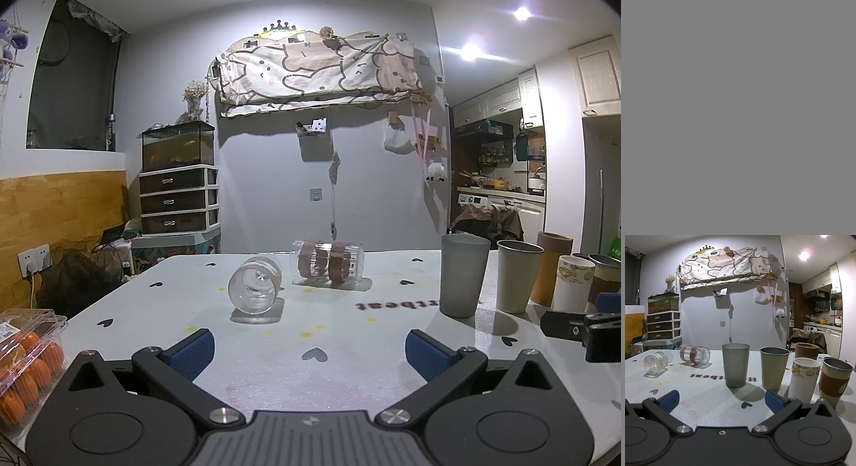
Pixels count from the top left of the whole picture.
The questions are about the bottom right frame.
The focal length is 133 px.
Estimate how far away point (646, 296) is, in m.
1.38
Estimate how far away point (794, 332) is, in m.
1.19
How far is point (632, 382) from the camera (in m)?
0.38
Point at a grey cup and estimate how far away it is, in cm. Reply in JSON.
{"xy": [735, 364], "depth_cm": 34.4}
